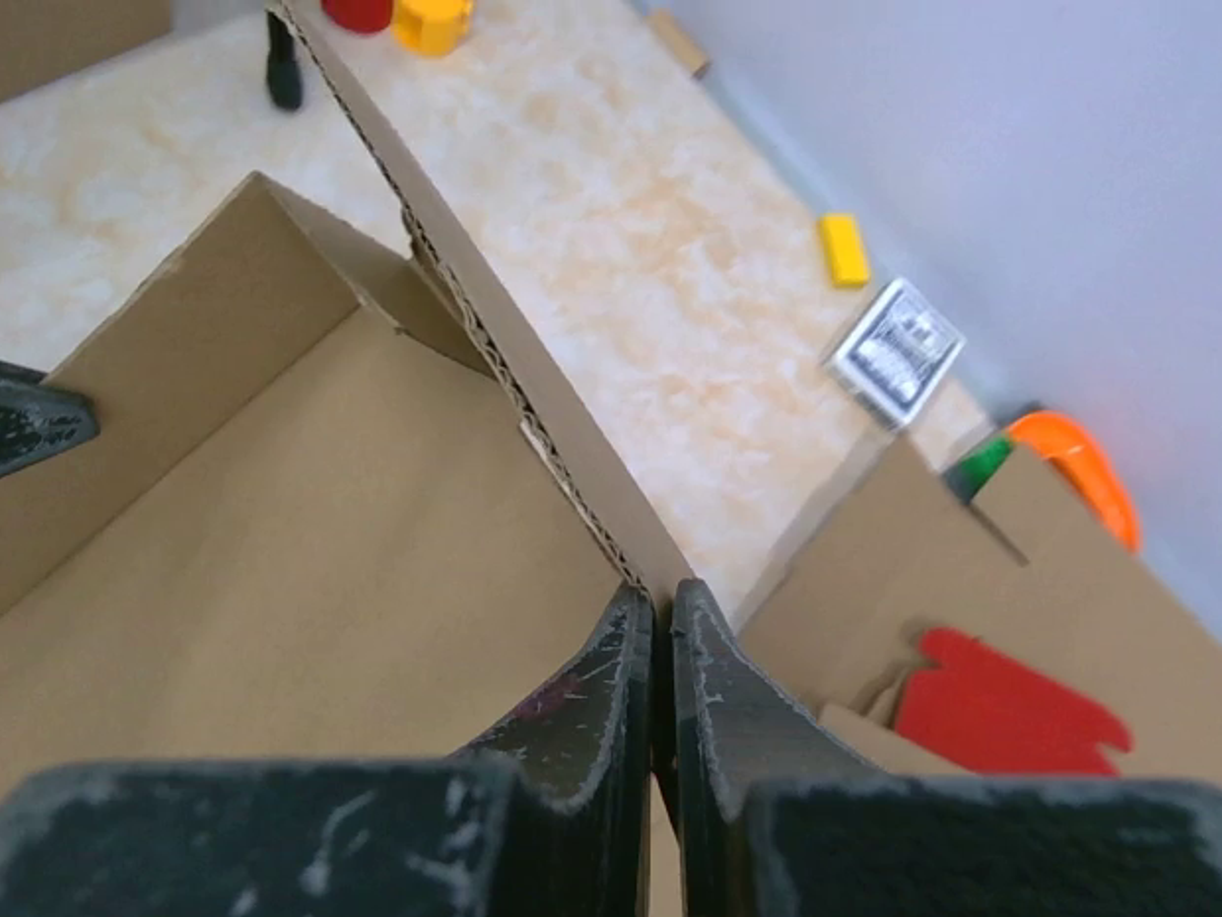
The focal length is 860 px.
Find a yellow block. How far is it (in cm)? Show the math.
Position in the image: (838, 225)
Edges: (836, 213), (853, 286)
Apparent size = √((853 - 836)² + (286 - 213)²) = 75 px
Real size ≈ 5.3 cm
Distance = focal length × real size / apparent size = 860 × 5.3 / 75 = 60.8 cm
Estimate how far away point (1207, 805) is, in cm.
3.3
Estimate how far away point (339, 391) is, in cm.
26.0
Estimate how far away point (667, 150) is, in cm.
55.5
